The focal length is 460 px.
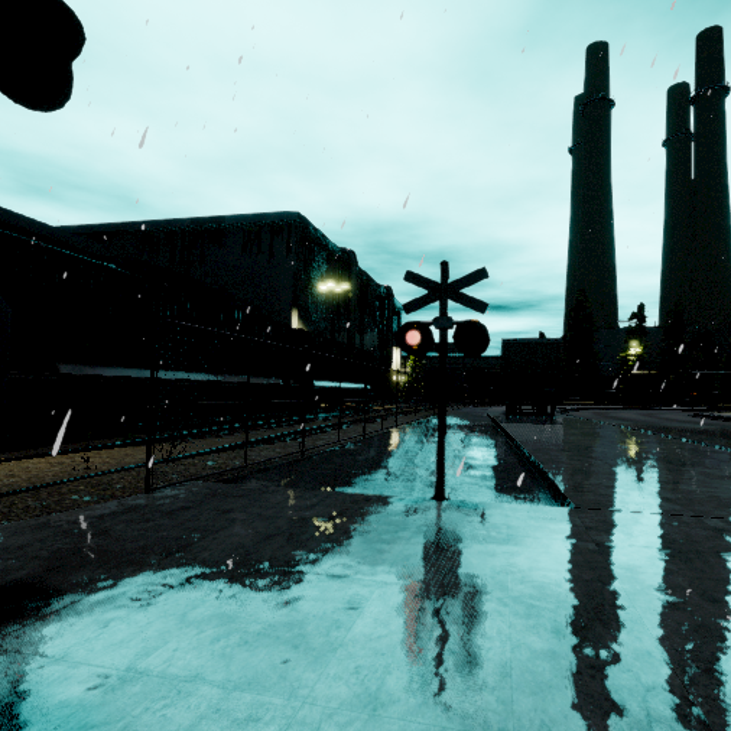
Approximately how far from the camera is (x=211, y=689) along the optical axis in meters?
1.96

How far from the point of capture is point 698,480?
6657mm

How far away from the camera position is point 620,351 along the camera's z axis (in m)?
76.6

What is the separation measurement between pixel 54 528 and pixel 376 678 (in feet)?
11.7

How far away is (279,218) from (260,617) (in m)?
38.6

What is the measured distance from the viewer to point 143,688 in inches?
78.1

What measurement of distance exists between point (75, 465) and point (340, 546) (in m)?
5.19

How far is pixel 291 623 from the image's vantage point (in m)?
2.50

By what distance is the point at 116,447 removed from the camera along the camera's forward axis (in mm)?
9129

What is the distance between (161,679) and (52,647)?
668mm

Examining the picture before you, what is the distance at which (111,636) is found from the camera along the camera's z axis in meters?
2.40

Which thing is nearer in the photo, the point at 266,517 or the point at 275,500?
the point at 266,517

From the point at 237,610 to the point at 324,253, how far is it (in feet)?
148

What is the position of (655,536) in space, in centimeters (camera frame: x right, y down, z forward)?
(263, 155, 396)

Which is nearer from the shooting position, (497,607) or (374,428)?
(497,607)

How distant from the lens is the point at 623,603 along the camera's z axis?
8.78 feet

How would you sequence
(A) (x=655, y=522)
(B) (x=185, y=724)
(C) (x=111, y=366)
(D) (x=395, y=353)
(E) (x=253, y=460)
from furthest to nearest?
(D) (x=395, y=353), (C) (x=111, y=366), (E) (x=253, y=460), (A) (x=655, y=522), (B) (x=185, y=724)

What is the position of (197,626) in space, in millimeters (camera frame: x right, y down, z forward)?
(-874, 1376, 2491)

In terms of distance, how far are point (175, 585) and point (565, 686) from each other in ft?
7.65

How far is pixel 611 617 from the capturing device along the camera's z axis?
2.50 metres

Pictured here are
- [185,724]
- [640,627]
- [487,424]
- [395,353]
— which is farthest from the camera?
[395,353]

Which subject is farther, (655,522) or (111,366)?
(111,366)

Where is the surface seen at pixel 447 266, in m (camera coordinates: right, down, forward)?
(1.00, -1.18, 5.51)
